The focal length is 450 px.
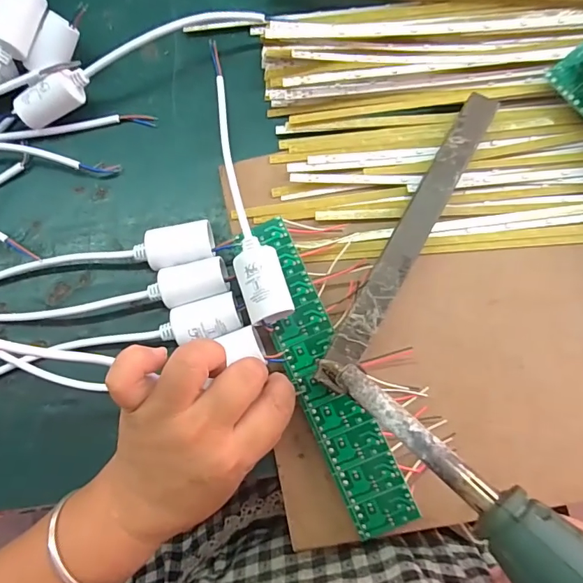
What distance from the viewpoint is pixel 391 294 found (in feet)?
0.92

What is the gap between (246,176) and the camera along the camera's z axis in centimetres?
32.1

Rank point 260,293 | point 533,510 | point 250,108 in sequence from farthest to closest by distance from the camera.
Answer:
1. point 250,108
2. point 260,293
3. point 533,510

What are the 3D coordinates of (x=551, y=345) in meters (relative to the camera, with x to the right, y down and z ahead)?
(0.166, 0.035, 0.302)

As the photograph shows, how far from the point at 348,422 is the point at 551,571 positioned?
0.13 metres

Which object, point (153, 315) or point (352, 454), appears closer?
point (352, 454)

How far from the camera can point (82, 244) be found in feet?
1.03

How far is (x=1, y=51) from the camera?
0.30 m

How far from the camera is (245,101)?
13.14 inches

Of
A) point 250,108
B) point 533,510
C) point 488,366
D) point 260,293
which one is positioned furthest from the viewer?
point 250,108

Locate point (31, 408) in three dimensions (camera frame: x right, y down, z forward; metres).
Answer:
(-0.180, 0.081, 0.292)

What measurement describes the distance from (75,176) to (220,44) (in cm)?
14.8

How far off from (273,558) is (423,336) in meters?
0.19

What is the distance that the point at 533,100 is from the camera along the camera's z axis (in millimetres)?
326

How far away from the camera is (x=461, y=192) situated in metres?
0.32

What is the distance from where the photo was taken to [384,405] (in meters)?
0.21

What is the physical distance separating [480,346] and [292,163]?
0.17 m

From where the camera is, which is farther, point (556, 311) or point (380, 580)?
point (556, 311)

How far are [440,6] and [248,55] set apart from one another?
0.460 ft

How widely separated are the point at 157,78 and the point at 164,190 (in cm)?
9.2

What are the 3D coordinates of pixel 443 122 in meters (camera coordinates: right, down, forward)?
(0.104, -0.117, 0.328)

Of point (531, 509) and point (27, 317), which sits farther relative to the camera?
point (27, 317)

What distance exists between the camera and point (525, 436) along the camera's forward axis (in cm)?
29.2
